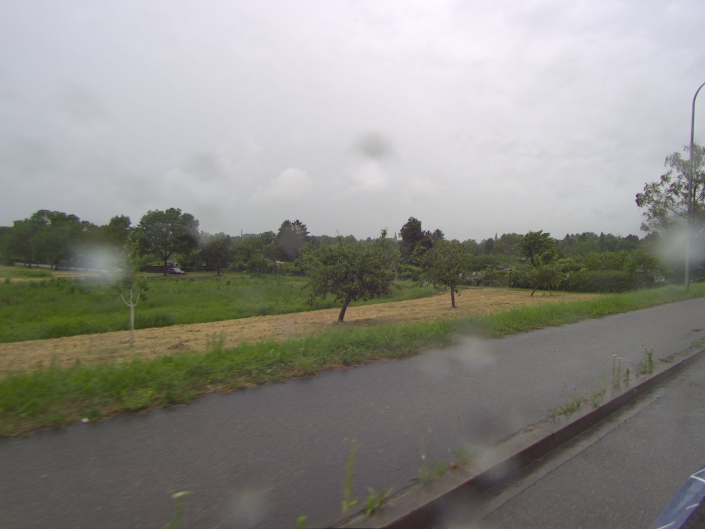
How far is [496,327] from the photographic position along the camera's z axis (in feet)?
25.7

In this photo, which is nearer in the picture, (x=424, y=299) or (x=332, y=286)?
(x=332, y=286)

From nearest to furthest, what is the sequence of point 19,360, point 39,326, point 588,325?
1. point 588,325
2. point 19,360
3. point 39,326

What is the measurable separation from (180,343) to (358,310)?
16305 mm

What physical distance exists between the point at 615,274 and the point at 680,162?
50.4 ft

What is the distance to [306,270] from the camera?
23.0 metres

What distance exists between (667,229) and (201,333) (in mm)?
51656

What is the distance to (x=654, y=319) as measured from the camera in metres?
9.83

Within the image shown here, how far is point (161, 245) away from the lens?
257 ft

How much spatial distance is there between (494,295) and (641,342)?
3370 centimetres

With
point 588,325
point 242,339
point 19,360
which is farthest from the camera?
point 242,339

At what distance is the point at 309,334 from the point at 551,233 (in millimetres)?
40514

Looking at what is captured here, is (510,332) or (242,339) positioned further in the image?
(242,339)

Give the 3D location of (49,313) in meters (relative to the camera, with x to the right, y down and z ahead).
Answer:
(-19.19, 2.97, 27.72)

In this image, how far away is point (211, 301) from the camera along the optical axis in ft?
116

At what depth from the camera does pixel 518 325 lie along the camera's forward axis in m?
8.18

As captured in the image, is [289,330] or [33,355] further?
[289,330]

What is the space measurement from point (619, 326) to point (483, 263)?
53.4 meters

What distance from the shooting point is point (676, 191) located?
46216 millimetres

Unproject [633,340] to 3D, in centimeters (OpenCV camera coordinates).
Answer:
(482, 126, 750)

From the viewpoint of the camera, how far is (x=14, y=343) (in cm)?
2057

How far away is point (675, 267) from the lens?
4428 cm

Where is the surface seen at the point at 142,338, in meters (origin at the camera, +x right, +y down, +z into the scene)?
(-9.40, 3.20, 19.59)
